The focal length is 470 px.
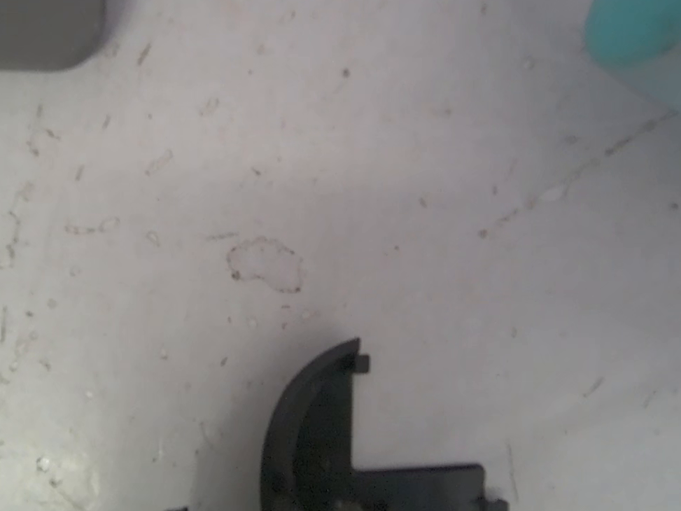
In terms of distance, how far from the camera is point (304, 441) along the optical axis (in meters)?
0.10

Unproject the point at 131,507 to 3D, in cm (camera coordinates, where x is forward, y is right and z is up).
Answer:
(9.6, -4.6, -5.2)

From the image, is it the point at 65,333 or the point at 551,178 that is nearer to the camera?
the point at 65,333

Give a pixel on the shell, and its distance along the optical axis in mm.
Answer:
(291, 430), 99 mm

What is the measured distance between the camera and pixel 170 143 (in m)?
0.09

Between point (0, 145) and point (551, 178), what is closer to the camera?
point (0, 145)

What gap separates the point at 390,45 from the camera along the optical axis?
10.2cm

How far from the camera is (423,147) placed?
106mm

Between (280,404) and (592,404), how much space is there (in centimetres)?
7.5

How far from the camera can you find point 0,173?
83 millimetres

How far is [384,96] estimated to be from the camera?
0.337ft

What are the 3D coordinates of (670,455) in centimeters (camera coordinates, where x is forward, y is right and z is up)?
(12.9, 7.7, -4.5)

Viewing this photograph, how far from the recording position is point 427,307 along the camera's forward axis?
11.0 cm

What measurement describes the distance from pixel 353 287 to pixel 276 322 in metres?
0.02

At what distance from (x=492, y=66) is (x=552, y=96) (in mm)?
15

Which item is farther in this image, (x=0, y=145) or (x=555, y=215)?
(x=555, y=215)

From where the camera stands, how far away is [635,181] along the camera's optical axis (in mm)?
119

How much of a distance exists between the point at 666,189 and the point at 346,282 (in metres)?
0.07
